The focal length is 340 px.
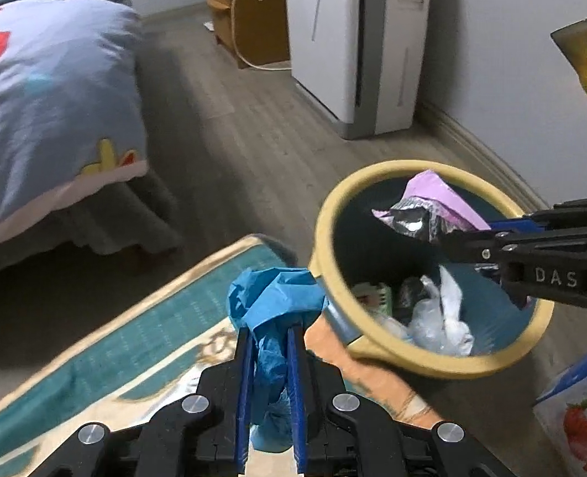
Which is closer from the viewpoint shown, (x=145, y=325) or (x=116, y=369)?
(x=116, y=369)

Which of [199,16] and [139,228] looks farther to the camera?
[199,16]

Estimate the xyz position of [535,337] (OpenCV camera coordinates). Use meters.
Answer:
(0.216, 0.083, 0.236)

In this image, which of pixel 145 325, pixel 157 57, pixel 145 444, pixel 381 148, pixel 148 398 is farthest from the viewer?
pixel 157 57

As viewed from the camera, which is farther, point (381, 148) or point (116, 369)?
point (381, 148)

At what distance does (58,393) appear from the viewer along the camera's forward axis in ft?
0.78

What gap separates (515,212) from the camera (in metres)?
0.34

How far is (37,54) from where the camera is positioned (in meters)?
0.26

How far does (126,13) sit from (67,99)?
5.75 inches

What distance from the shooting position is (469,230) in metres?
0.18

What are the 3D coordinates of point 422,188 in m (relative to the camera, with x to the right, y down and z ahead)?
(0.079, -0.031, 0.196)

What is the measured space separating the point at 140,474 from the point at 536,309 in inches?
13.38

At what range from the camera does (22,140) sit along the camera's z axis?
11.34 inches

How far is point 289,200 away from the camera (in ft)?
2.40

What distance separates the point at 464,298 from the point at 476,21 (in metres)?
0.64

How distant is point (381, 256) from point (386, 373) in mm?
233

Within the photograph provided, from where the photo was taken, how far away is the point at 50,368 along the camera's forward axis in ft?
0.83

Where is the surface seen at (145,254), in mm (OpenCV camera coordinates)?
(-273, 28, 588)

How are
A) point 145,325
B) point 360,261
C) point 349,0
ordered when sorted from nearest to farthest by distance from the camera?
point 145,325, point 360,261, point 349,0

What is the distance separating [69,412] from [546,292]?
1.162 ft

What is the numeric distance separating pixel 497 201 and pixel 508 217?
0.02 metres

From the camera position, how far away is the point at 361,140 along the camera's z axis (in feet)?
2.89

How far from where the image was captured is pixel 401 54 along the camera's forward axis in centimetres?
72.8
